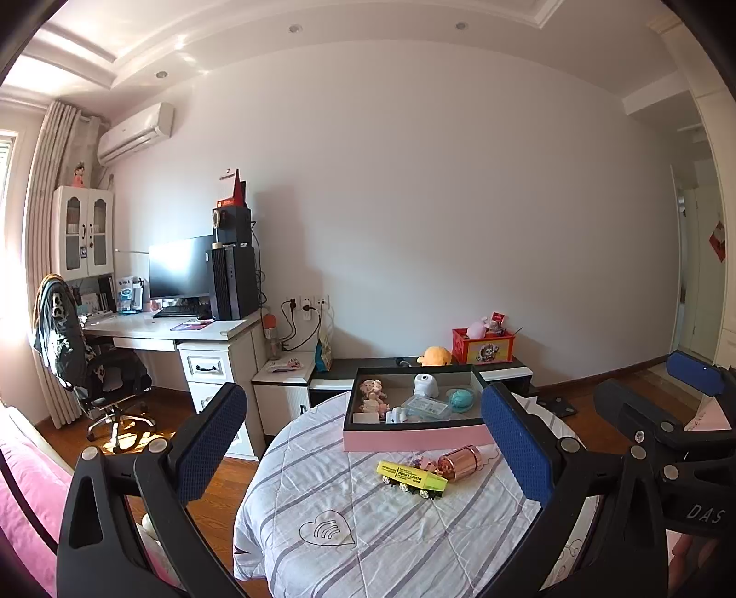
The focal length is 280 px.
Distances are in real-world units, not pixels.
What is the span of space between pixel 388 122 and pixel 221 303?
1424 millimetres

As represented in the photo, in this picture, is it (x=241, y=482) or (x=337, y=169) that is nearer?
(x=241, y=482)

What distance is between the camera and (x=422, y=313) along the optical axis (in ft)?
5.409

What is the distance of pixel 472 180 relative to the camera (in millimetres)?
1521

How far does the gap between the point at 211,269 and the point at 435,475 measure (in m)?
1.338

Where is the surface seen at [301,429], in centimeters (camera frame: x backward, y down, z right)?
(-49.6, 24.4, -11.3)

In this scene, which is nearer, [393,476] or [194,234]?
[393,476]

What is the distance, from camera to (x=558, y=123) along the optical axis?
1.409m

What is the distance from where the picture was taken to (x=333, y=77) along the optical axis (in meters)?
1.435

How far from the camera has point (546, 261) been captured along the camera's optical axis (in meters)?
1.574

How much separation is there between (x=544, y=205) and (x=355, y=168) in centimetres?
126.6

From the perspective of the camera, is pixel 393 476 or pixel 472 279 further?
pixel 472 279

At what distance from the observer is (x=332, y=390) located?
1.343m

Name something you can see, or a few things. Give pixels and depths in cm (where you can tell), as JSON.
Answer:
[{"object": "small figurine", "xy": [372, 393], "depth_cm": 57.5}, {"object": "striped quilt", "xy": [322, 552]}, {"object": "rose-gold metal cylinder", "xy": [460, 462], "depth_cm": 34.1}, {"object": "white gadget", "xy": [426, 383], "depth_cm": 57.7}, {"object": "pink-sided box", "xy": [414, 439], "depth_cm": 42.4}, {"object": "small pink trinket", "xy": [426, 463], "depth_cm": 36.5}]

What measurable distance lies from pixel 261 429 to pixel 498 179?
2042mm

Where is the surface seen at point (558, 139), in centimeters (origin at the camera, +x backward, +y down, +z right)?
(-143.3, -119.4, 144.6)

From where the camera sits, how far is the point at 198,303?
61.98 inches

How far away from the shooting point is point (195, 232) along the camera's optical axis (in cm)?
161.1
